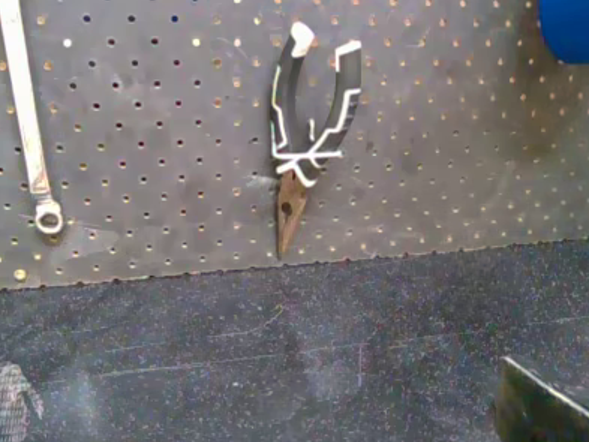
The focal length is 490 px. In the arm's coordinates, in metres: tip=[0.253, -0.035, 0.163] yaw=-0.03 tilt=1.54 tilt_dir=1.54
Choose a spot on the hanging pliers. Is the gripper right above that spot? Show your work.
Hanging pliers: at (306, 129)
Spot straight below the gripper: below the image
Error right in the image: about 0.025 m
Error up in the image: about 0.264 m
Image right, in the arm's axes = (cos(yaw), sin(yaw)) = (cos(-0.03), sin(-0.03)) = (1.000, -0.030)
Image up, in the arm's axes = (-sin(yaw), cos(yaw)) = (0.030, 1.000)
Move = error right * image right + error up * image up = 0.025 * (1.000, -0.030) + 0.264 * (0.030, 1.000) = (0.033, 0.263) m
Target = tip + move = (0.253, -0.035) + (0.033, 0.263) = (0.286, 0.228) m
Distance to move = sqrt(0.033^2 + 0.263^2) = 0.265 m
Lined up (within 0.02 m)? 0.265 >= 0.02, so no
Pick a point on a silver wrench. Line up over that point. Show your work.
Silver wrench: at (24, 90)
Spot straight below the gripper: below the image
Error right in the image: about -0.149 m
Error up in the image: about 0.214 m
Image right, in the arm's axes = (cos(yaw), sin(yaw)) = (cos(-0.03), sin(-0.03)) = (1.000, -0.030)
Image up, in the arm's axes = (-sin(yaw), cos(yaw)) = (0.030, 1.000)
Move = error right * image right + error up * image up = -0.149 * (1.000, -0.030) + 0.214 * (0.030, 1.000) = (-0.143, 0.218) m
Target = tip + move = (0.253, -0.035) + (-0.143, 0.218) = (0.110, 0.183) m
Distance to move = sqrt((-0.143)^2 + 0.218^2) = 0.261 m
Lined up before the move (within 0.02 m)? 0.261 >= 0.02, so no
